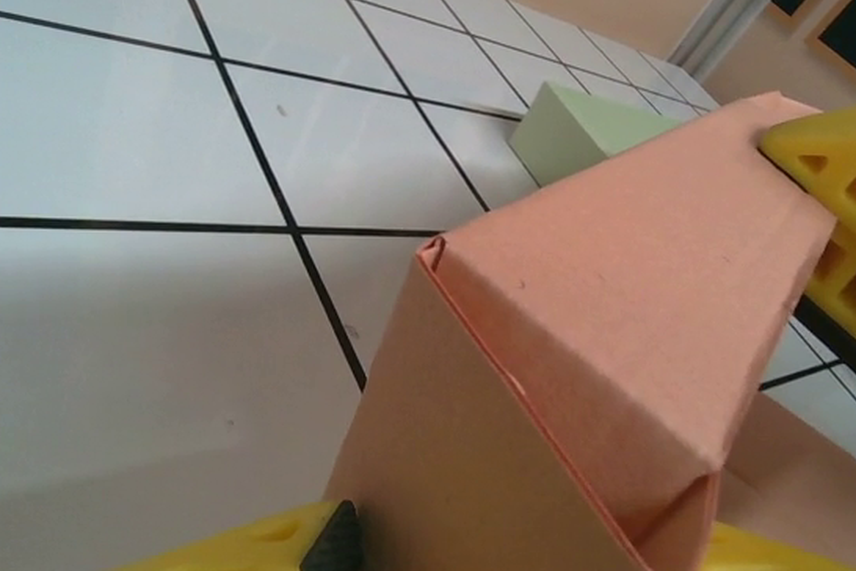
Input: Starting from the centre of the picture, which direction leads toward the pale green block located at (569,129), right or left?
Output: right
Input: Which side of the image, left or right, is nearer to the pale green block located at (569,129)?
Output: right
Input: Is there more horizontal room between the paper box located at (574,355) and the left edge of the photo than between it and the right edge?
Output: yes
